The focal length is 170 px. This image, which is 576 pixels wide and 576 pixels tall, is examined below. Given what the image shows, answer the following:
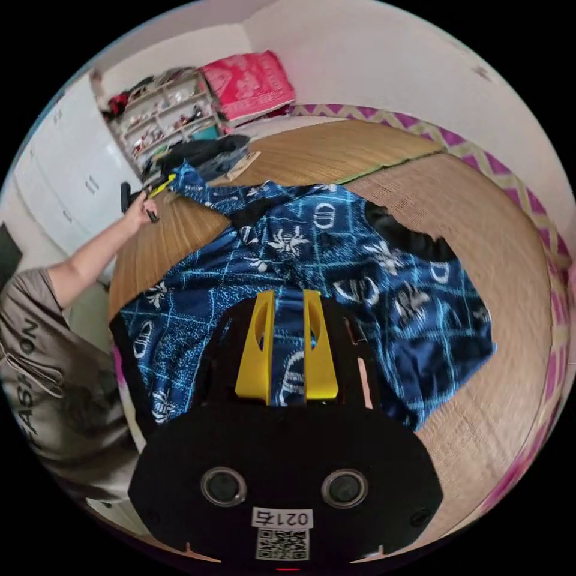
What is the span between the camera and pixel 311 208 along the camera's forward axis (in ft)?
1.412

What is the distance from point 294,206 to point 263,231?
122 mm

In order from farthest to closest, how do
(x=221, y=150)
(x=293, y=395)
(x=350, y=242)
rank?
(x=221, y=150) > (x=350, y=242) > (x=293, y=395)

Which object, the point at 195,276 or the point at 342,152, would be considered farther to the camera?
the point at 342,152

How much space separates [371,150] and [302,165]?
41.5 cm

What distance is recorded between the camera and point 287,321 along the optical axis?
0.313 m

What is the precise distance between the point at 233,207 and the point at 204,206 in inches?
6.70

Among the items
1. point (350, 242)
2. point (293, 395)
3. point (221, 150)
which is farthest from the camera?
point (221, 150)

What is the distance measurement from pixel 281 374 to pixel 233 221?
1.367ft

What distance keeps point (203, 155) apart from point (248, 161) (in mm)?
225

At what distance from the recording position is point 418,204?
0.411m

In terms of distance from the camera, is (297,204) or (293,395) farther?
(297,204)

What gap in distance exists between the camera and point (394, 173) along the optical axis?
1.664 ft

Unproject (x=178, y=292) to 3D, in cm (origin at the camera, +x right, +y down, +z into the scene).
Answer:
(-27.4, -0.5, 36.7)

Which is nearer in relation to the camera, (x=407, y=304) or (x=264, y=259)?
(x=407, y=304)

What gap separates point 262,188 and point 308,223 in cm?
24.7

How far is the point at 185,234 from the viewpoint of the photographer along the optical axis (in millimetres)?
500

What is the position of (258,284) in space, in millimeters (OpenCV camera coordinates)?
(-65, -21, 349)

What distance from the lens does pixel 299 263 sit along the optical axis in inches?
14.17

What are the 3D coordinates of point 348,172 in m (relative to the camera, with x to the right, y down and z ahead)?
(0.220, -0.456, 0.523)

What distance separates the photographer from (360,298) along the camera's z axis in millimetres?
299

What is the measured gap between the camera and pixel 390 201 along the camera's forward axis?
0.425 m

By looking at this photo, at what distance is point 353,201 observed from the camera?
0.424 m
